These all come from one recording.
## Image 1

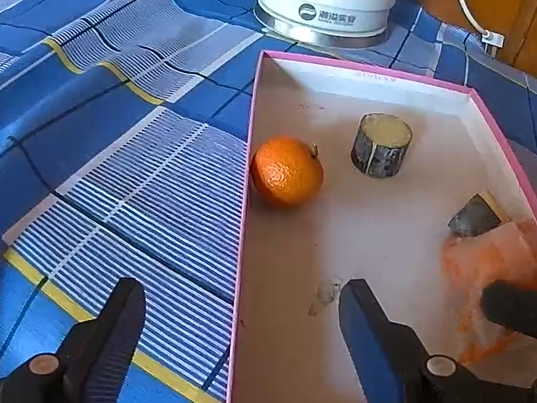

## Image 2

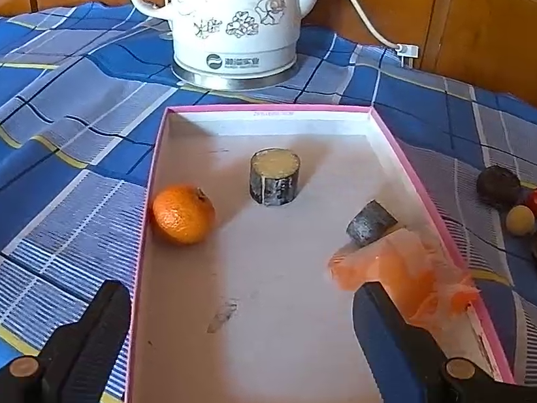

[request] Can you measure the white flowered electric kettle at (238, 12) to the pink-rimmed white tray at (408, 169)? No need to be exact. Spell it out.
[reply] Twenty-three centimetres.
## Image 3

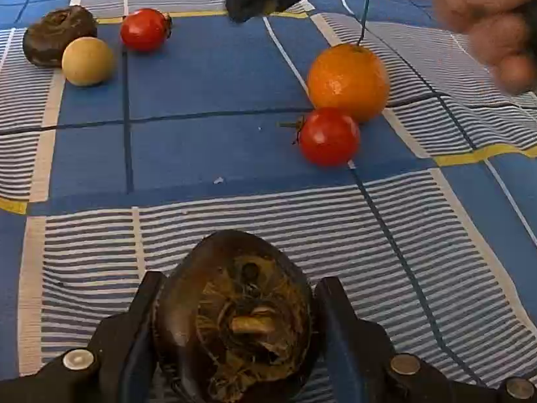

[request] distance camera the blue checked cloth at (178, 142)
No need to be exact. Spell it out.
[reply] Seventeen centimetres.
